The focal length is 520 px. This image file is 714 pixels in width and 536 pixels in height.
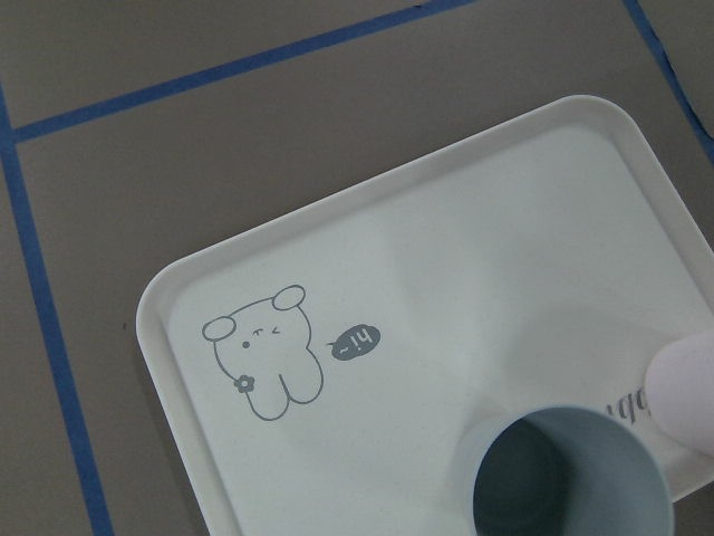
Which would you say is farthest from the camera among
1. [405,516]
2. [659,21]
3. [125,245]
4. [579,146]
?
[659,21]

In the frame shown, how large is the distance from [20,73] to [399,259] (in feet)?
0.84

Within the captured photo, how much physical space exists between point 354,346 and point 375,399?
30 mm

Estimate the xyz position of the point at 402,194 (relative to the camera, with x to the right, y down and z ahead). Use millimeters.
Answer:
(26, -45, 304)

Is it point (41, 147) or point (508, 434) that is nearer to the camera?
point (508, 434)

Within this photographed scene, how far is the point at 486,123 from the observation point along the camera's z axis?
1.042 ft

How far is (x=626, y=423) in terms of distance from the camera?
0.928ft

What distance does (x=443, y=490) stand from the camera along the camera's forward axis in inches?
10.66

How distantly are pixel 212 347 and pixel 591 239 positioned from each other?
22.5 cm

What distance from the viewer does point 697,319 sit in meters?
0.29

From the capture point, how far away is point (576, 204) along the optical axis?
307 mm

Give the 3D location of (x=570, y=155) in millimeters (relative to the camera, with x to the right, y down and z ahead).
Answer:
(129, -70, 313)

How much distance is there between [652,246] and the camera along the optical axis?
303 mm

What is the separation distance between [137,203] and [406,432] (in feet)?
0.65

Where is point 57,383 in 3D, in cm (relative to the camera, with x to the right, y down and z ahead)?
(-16.0, 6.0, 27.6)

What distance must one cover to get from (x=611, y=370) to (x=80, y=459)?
288mm

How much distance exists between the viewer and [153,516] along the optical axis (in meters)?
0.26

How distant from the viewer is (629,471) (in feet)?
0.71

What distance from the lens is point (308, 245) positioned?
29.6cm

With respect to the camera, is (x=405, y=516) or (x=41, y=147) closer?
(x=405, y=516)

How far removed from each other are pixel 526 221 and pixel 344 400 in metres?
0.15

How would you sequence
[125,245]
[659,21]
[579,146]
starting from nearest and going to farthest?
[125,245] → [579,146] → [659,21]
